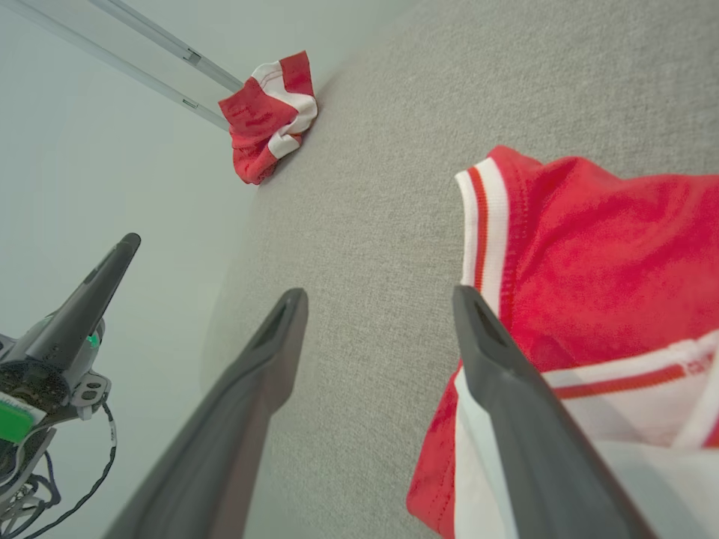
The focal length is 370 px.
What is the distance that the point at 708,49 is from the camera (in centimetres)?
12.6

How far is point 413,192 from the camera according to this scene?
9.17 inches

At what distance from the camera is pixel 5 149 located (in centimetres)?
74.9

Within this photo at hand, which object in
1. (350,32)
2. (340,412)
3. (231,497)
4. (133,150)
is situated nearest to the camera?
(231,497)

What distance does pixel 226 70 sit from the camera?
3.152 ft

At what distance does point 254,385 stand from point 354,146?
0.906 ft

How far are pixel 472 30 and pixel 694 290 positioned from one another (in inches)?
8.90

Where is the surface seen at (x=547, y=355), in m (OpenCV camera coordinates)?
(0.061, 0.028, 0.120)

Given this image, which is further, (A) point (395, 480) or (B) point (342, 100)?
(B) point (342, 100)

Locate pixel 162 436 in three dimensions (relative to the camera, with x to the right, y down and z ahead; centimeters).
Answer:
(-47.5, 40.4, 88.8)

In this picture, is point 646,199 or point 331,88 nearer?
point 646,199

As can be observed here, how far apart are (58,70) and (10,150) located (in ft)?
0.694

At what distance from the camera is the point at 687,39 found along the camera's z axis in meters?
0.134

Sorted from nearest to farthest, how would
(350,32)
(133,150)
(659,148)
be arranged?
(659,148), (350,32), (133,150)

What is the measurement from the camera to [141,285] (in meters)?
0.880

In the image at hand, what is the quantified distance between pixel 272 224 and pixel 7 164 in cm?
73.4

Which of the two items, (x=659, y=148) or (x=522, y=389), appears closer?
(x=522, y=389)

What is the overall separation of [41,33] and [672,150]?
1157 millimetres

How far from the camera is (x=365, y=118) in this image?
0.325 meters

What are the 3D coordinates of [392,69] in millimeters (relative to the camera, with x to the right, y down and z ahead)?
(28, -174, 319)

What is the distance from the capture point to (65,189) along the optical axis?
2.635 feet

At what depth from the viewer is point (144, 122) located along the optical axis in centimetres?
89.3

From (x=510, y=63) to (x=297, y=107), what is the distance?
26.1cm
